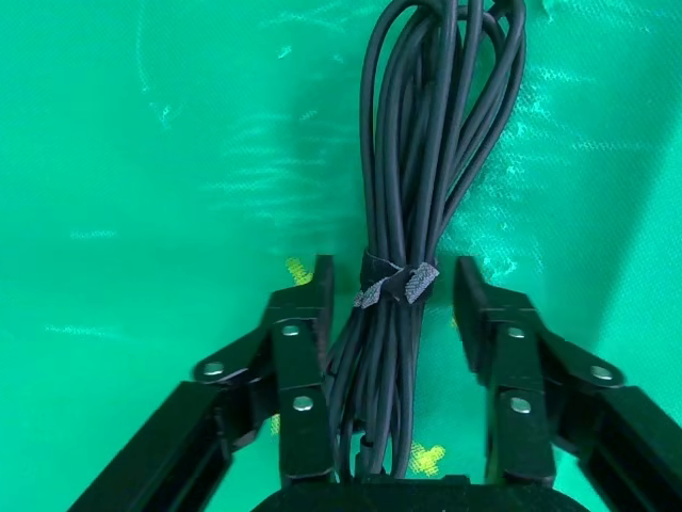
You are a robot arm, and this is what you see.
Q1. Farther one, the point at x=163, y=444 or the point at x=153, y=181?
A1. the point at x=153, y=181

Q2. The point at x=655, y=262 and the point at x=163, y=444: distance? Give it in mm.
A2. about 162 millimeters

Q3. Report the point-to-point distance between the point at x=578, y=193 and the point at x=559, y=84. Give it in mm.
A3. about 37 millimeters

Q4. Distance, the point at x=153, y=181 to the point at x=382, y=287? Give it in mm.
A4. about 95 millimeters

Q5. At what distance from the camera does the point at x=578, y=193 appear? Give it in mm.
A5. about 155 millimeters

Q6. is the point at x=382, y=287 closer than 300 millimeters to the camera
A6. yes

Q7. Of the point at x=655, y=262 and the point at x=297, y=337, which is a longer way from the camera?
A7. the point at x=655, y=262

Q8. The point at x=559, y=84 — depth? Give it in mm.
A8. about 149 millimeters

